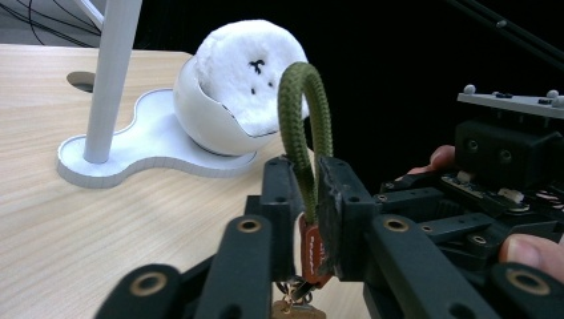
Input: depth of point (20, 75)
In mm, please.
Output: About 316 mm
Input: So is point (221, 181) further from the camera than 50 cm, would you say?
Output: No
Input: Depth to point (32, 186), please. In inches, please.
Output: About 9.1 in
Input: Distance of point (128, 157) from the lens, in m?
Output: About 0.285 m
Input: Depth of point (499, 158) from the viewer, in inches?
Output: About 6.0 in
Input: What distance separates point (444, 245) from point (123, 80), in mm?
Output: About 242 mm
